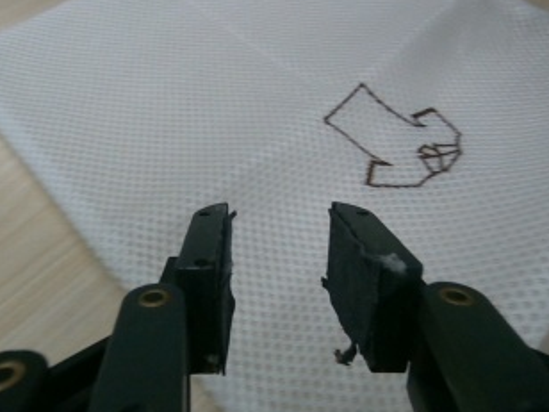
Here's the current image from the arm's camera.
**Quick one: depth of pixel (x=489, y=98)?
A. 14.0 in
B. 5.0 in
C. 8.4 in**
C. 8.4 in

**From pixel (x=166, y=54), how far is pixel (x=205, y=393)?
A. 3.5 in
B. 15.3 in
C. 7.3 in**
C. 7.3 in

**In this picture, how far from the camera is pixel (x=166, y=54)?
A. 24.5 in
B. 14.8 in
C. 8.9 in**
C. 8.9 in

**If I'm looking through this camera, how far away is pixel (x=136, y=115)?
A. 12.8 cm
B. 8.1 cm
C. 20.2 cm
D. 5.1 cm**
C. 20.2 cm

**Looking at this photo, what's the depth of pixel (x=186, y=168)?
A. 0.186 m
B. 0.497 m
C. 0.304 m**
A. 0.186 m

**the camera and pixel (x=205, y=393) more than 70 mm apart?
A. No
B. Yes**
B. Yes

